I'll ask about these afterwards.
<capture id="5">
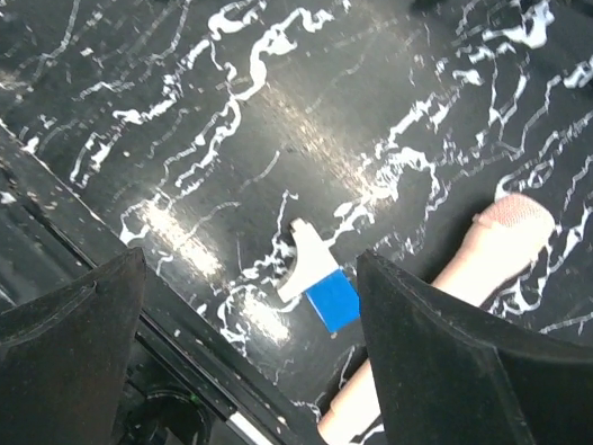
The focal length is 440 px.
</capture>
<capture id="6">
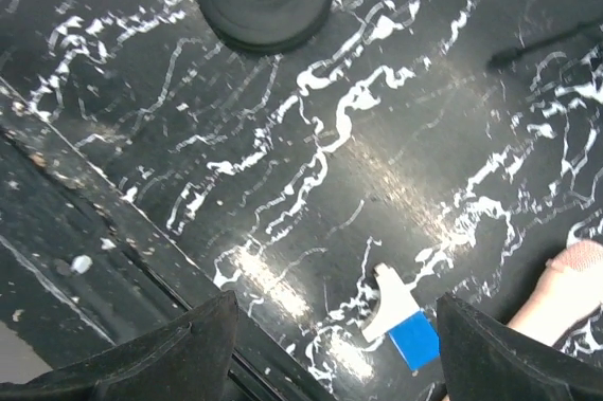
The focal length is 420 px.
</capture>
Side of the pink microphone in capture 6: right.
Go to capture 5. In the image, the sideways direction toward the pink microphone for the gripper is right.
